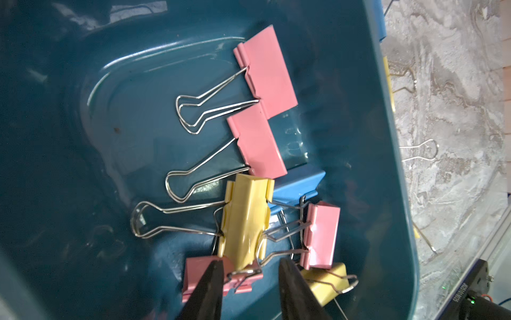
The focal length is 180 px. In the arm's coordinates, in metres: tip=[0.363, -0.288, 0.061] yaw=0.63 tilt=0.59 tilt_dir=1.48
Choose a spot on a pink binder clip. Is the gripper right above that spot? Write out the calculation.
Pink binder clip: pixel (196, 264)
Where the gripper would land: (241, 253)
Offset right in the picture ≈ -0.024 m
Offset up in the picture ≈ -0.011 m
Picture right, in the arm's axes = (cos(yaw), sin(yaw)) = (cos(0.63), sin(0.63)) = (0.808, 0.589)
Picture up, in the arm's axes = (-sin(yaw), cos(yaw)) = (-0.589, 0.808)
Move = offset right × picture right + offset up × picture up = -0.024 × (0.808, 0.589) + (-0.011) × (-0.589, 0.808) = (-0.013, -0.023) m
Goal = tip + move = (0.363, -0.288) + (-0.013, -0.023) = (0.350, -0.311) m
Length of the move = √((-0.013)² + (-0.023)²) = 0.026 m
Lined up (within 0.02 m)? 0.026 ≥ 0.02, so no
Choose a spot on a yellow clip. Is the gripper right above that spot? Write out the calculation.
Yellow clip: pixel (245, 219)
Where the gripper would land: (241, 253)
Offset right in the picture ≈ 0.003 m
Offset up in the picture ≈ 0.019 m
Picture right, in the arm's axes = (cos(yaw), sin(yaw)) = (cos(0.63), sin(0.63)) = (0.808, 0.589)
Picture up, in the arm's axes = (-sin(yaw), cos(yaw)) = (-0.589, 0.808)
Move = offset right × picture right + offset up × picture up = 0.003 × (0.808, 0.589) + 0.019 × (-0.589, 0.808) = (-0.009, 0.017) m
Goal = tip + move = (0.363, -0.288) + (-0.009, 0.017) = (0.354, -0.271) m
Length of the move = √((-0.009)² + 0.017²) = 0.019 m
Lined up (within 0.02 m)? 0.019 < 0.02, so yes
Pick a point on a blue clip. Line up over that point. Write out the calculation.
Blue clip: pixel (299, 183)
Where the gripper would land: (241, 253)
Offset right in the picture ≈ 0.050 m
Offset up in the picture ≈ 0.035 m
Picture right, in the arm's axes = (cos(yaw), sin(yaw)) = (cos(0.63), sin(0.63)) = (0.808, 0.589)
Picture up, in the arm's axes = (-sin(yaw), cos(yaw)) = (-0.589, 0.808)
Move = offset right × picture right + offset up × picture up = 0.050 × (0.808, 0.589) + 0.035 × (-0.589, 0.808) = (0.020, 0.058) m
Goal = tip + move = (0.363, -0.288) + (0.020, 0.058) = (0.383, -0.230) m
Length of the move = √(0.020² + 0.058²) = 0.061 m
Lined up before the move (within 0.02 m)? 0.061 ≥ 0.02, so no
